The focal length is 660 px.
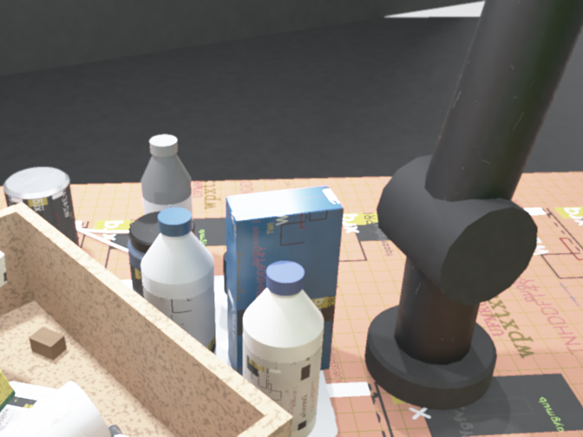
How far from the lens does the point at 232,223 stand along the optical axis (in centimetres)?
55.8

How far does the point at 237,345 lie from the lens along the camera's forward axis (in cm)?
61.3

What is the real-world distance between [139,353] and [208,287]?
86 millimetres

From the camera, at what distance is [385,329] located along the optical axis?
66.7 cm

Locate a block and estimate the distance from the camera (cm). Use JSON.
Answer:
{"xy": [48, 343], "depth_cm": 64.7}

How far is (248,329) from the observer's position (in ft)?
1.76

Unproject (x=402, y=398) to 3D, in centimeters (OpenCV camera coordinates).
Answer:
(10.4, 16.8, 62.6)

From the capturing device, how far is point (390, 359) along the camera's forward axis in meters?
0.63

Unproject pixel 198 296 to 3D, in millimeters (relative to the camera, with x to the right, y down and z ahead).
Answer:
(-85, 71, 599)

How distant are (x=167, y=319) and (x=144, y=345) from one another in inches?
1.64

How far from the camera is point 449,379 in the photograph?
612 mm

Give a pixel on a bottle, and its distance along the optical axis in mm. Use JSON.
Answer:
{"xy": [284, 345], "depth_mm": 523}

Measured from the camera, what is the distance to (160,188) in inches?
28.72

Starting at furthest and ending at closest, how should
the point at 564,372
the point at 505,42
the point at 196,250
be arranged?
the point at 564,372
the point at 196,250
the point at 505,42

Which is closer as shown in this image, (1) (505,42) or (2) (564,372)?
(1) (505,42)

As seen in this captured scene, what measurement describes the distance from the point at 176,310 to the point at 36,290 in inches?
8.38

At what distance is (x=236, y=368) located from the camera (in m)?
0.63

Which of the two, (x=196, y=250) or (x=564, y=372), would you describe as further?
(x=564, y=372)

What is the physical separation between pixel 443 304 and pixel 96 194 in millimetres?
563
